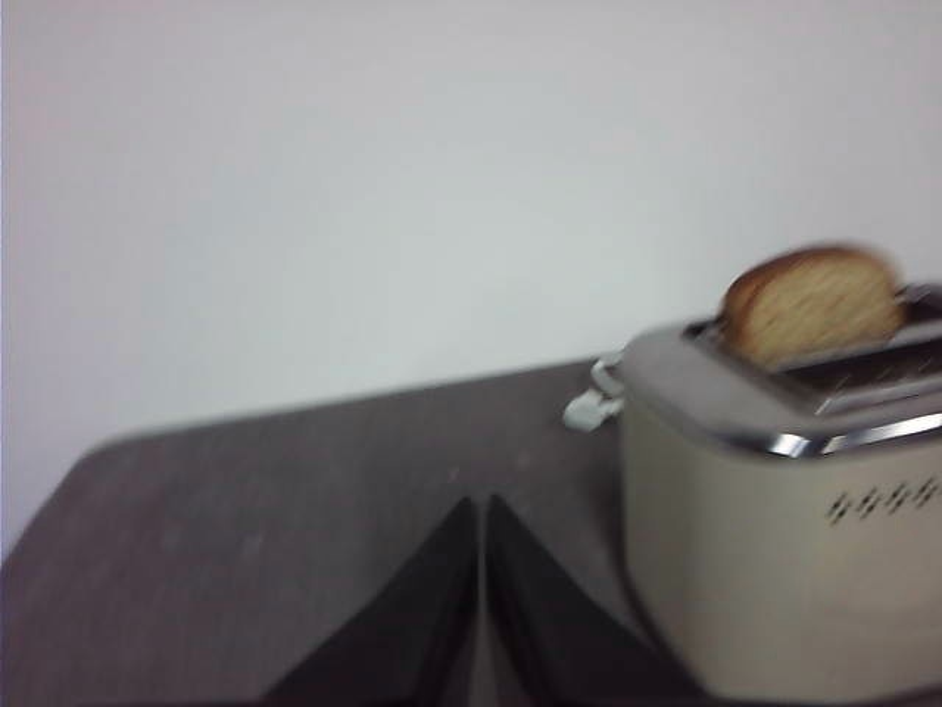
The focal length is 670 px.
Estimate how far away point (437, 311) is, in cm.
76.3
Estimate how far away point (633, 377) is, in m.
0.35
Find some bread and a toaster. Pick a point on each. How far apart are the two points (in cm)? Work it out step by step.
Bread: at (813, 301), depth ≈ 36.5 cm
Toaster: at (783, 486), depth ≈ 28.0 cm
Offset across the image ≈ 10.0 cm
Depth offset = 36.5 − 28.0 = 8.5 cm
Distance = √(offset across the image² + depth offset²) = √(10.0² + 8.5²) = 13.1 cm
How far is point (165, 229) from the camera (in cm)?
67.2
